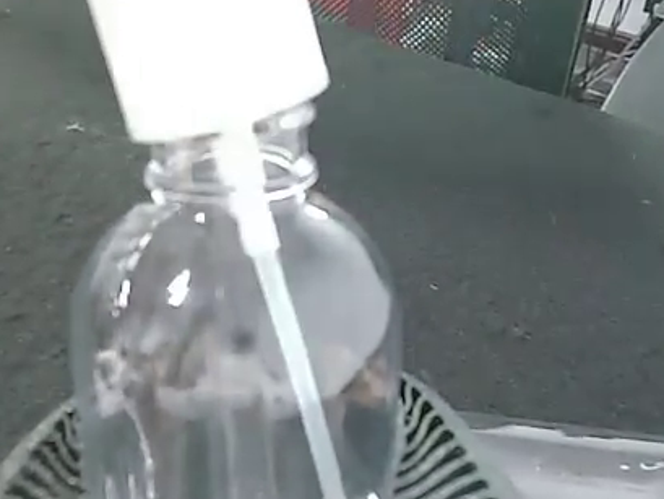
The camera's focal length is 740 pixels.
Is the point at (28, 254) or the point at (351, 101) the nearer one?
The point at (28, 254)
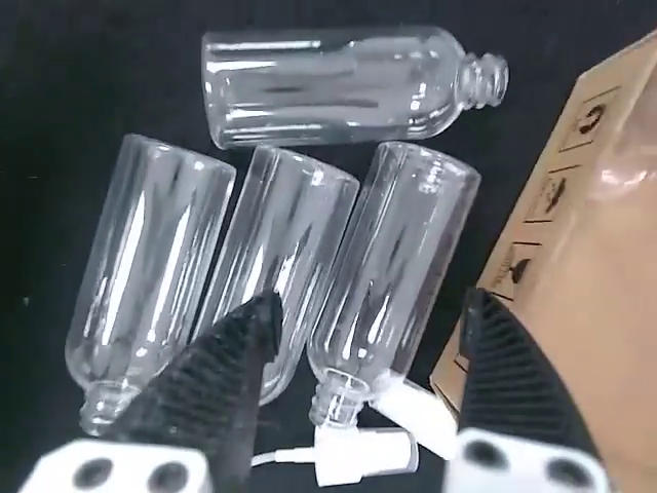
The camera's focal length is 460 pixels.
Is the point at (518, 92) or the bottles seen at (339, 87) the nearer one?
The bottles seen at (339, 87)
